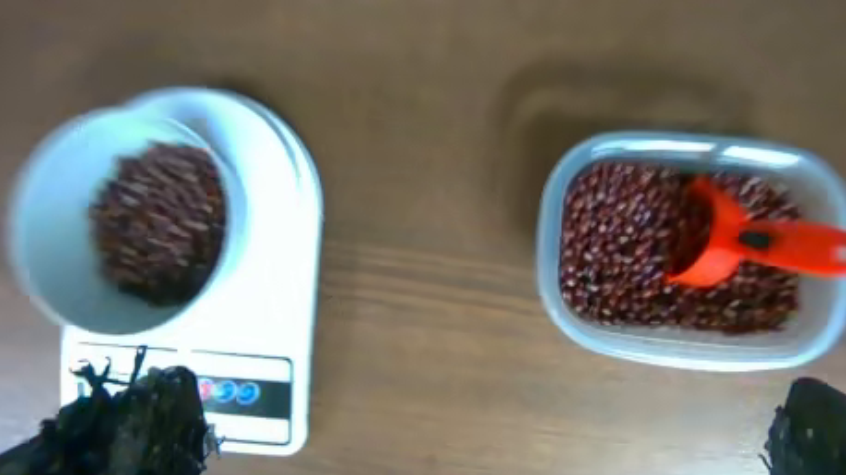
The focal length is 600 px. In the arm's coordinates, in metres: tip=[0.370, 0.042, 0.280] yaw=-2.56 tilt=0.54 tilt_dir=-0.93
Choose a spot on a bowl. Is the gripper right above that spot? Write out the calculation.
Bowl: pixel (69, 169)
Spot straight below the gripper: (513, 289)
Error right in the image ≈ -0.247 m
Error up in the image ≈ 0.067 m
Image right, in the arm's axes = (cos(yaw), sin(yaw)) = (cos(-2.56), sin(-2.56)) = (-0.836, -0.549)
Image up, in the arm's axes = (-sin(yaw), cos(yaw)) = (0.549, -0.836)
Move = error right · image right + error up · image up = -0.247 · (-0.836, -0.549) + 0.067 · (0.549, -0.836) = (0.243, 0.080) m
New position = tip + move = (0.370, 0.042) + (0.243, 0.080) = (0.613, 0.122) m
Distance to move = √(0.243² + 0.080²) = 0.256 m
Lined up (within 0.02 m)? 0.256 ≥ 0.02, so no
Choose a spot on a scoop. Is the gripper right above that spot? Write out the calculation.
Scoop: pixel (808, 248)
Spot straight below the gripper: (513, 289)
Error right in the image ≈ 0.129 m
Error up in the image ≈ 0.027 m
Image right, in the arm's axes = (cos(yaw), sin(yaw)) = (cos(-2.56), sin(-2.56)) = (-0.836, -0.549)
Image up, in the arm's axes = (-sin(yaw), cos(yaw)) = (0.549, -0.836)
Move = error right · image right + error up · image up = 0.129 · (-0.836, -0.549) + 0.027 · (0.549, -0.836) = (-0.093, -0.093) m
New position = tip + move = (0.370, 0.042) + (-0.093, -0.093) = (0.277, -0.051) m
Distance to move = √((-0.093)² + (-0.093)²) = 0.132 m
Lined up (within 0.02 m)? 0.132 ≥ 0.02, so no
